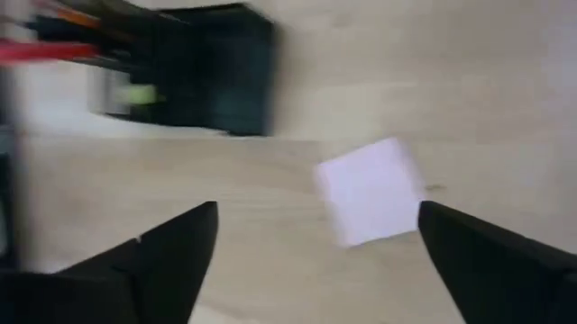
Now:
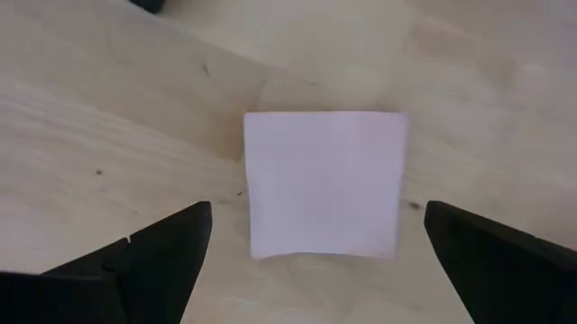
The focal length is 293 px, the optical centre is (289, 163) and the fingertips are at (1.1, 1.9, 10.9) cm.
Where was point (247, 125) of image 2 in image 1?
[317, 172]
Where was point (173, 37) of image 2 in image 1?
[274, 144]
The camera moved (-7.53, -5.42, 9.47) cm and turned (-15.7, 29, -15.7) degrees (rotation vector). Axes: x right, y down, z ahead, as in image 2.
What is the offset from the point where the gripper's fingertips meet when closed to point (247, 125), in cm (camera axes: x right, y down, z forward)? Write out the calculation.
In image 1: (317, 172)
Lens distortion: small
With the camera's turn undone = (317, 172) rotated by (15.7, -29, 15.7) degrees = (169, 72)
Parallax in x = 169 - 247 = -78 px
Pixels from centre = 169 - 289 = -120 px
Depth = (focal length * move right - pixels from centre * move ahead) / parallax = (293 * (-7.53) - (-120) * 9.47) / (-78) = (-2206.29 - (-1136.4)) / (-78) = -1069.89 / (-78) = 13.7 cm
Right of the camera = (x - centre x) * depth / focal length = (247 - 289) * 13.7 / 293 = -2.0 cm
Down from the camera = (y - centre y) * depth / focal length = (125 - 163) * 13.7 / 293 = -1.8 cm
Offset = (right, down, depth) - fingertips = (-2.0, -1.8, 13.7) - (1.1, 1.9, 10.9) = (-3.1, -3.7, 2.8) cm
Between the fingers? no
